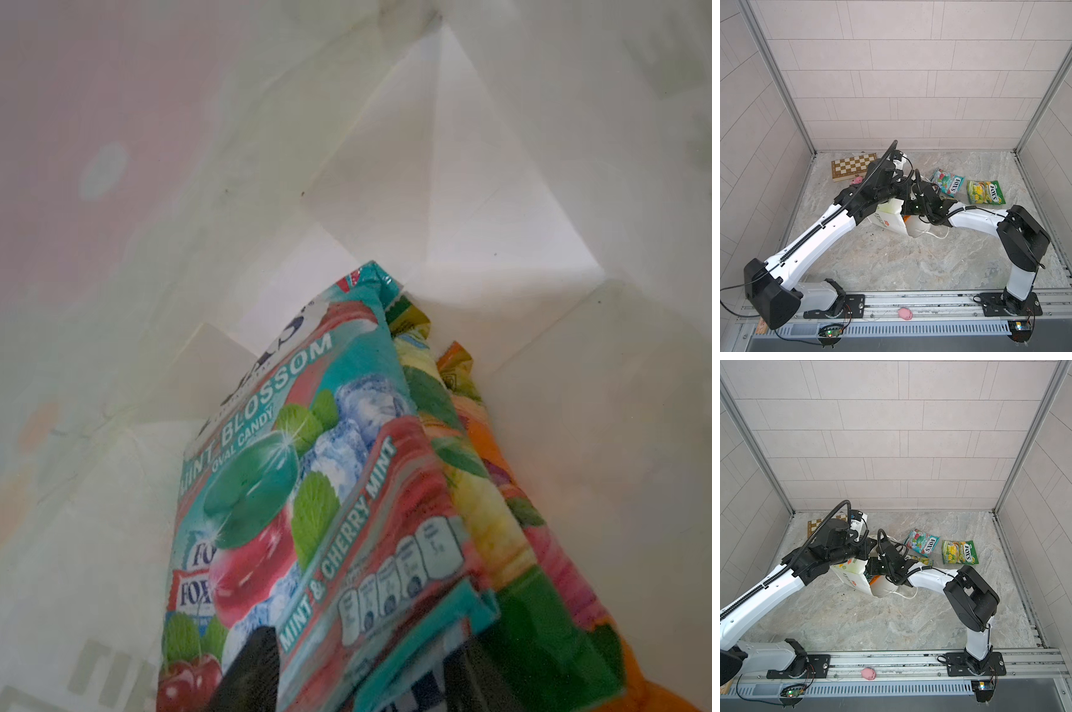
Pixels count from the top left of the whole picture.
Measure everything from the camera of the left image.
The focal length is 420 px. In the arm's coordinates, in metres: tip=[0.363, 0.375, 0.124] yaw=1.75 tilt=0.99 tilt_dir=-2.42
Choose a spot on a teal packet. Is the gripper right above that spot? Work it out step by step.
Teal packet: at (292, 498)
Going straight down, the gripper lands at: (375, 644)
Gap right in the image ≈ -0.037 m
Gap up in the image ≈ 0.035 m
Image right, in the arm's axes = (cos(yaw), sin(yaw)) = (cos(1.75), sin(1.75)) = (-0.178, 0.984)
Image up, in the arm's axes = (-sin(yaw), cos(yaw)) = (-0.984, -0.178)
Move = gap right · image right + gap up · image up = -0.037 · (-0.178, 0.984) + 0.035 · (-0.984, -0.178) = (-0.028, -0.043) m
Goal = tip + move = (0.363, 0.375) + (-0.028, -0.043) = (0.335, 0.332) m
Distance to move = √((-0.028)² + (-0.043)²) = 0.051 m
Lined up (within 0.02 m)? 0.051 ≥ 0.02, so no
